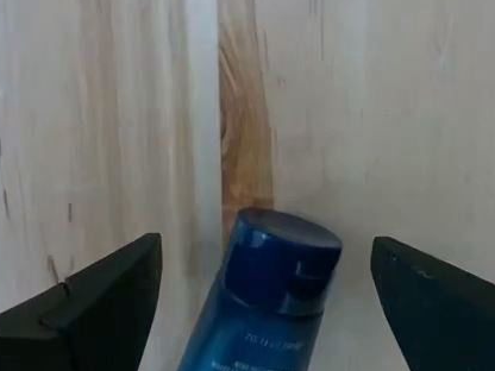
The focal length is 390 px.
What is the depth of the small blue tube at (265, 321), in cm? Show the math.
Physical span ≈ 3.2 cm
Edge pixels: (206, 299), (315, 341)
Span in pixels = √((315 − 206)² + (341 − 299)²) = 117 px
Distance = focal length × physical span / span in pixels = 390 × 3.2 / 117 = 10.7 cm
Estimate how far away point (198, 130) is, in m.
0.118
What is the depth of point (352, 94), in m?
0.120
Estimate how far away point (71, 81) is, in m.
0.114
